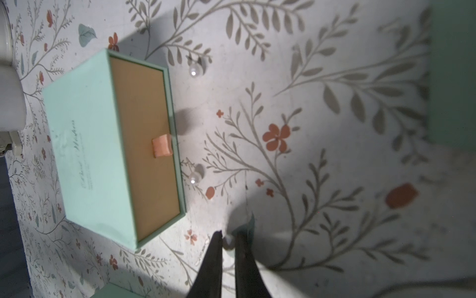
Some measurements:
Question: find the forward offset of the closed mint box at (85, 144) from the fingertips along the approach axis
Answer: Approx. 0.9 inches.

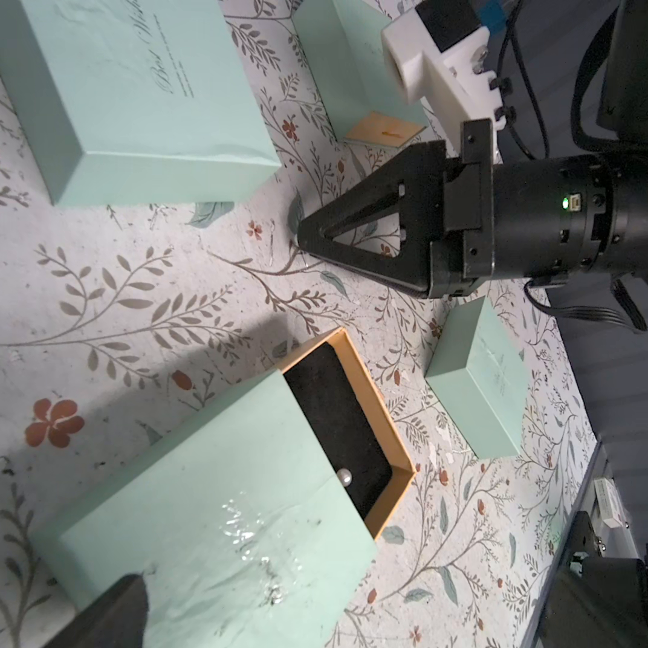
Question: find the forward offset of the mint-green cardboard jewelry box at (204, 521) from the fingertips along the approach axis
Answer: Approx. 1.3 inches.

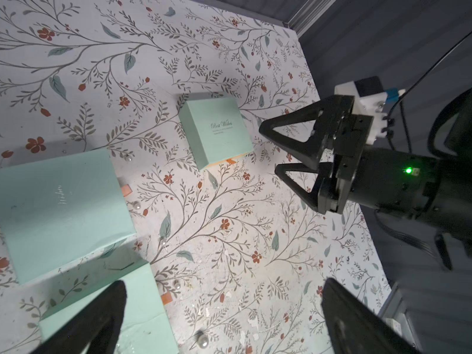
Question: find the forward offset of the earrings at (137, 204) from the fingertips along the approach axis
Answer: Approx. 5.6 inches.

